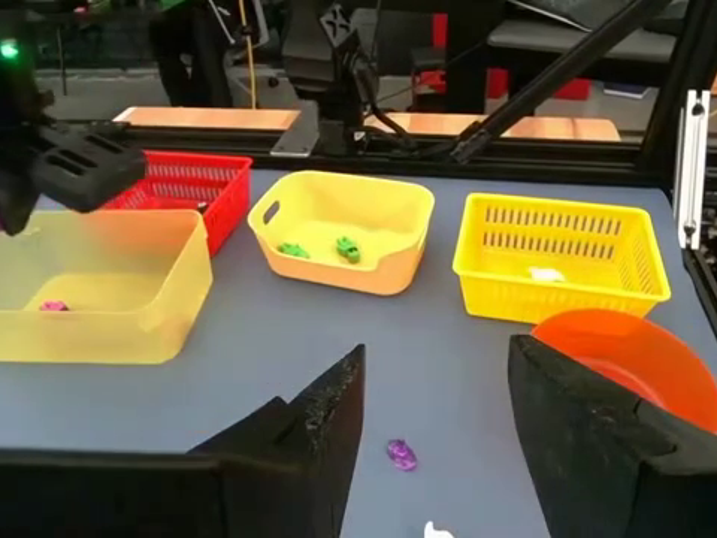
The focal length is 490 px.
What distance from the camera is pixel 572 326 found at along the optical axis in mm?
338

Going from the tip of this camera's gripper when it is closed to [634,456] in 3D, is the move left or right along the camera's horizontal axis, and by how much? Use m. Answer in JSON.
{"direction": "right", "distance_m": 0.019}

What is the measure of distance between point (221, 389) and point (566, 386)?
1.063 ft

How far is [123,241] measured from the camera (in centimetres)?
45.5

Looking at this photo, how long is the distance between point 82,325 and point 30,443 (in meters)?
0.09

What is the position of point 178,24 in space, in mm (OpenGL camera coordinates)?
(-707, 961, -1932)

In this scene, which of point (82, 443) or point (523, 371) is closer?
point (523, 371)

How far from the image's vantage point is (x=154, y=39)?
1.93 metres

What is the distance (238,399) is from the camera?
0.35m

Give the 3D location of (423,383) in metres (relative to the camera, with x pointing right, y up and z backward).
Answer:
(0.048, -0.084, -0.353)

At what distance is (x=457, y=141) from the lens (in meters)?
0.54

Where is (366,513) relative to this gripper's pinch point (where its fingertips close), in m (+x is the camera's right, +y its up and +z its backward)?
(-0.010, -0.126, -0.177)

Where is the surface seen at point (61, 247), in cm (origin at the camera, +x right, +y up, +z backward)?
(-27.9, 2.0, -46.5)

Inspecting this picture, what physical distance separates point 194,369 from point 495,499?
23.7 cm

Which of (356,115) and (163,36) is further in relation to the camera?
(163,36)

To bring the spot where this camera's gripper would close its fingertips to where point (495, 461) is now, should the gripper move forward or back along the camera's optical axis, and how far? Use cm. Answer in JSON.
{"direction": "forward", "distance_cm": 19.4}

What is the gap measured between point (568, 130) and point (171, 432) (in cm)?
58.2

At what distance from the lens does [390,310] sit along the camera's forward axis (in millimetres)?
410

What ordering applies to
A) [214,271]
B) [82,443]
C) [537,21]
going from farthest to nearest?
[537,21] → [214,271] → [82,443]

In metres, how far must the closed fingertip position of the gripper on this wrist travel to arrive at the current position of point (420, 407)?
0.24

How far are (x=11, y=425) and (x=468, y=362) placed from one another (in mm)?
335

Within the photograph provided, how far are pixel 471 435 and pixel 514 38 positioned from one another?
669 mm

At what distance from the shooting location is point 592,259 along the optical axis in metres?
0.43

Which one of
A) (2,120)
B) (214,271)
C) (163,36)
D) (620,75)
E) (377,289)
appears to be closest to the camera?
(2,120)

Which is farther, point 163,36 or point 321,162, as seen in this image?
point 163,36

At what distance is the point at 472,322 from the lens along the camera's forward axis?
0.39m

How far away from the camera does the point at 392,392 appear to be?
34.8 cm
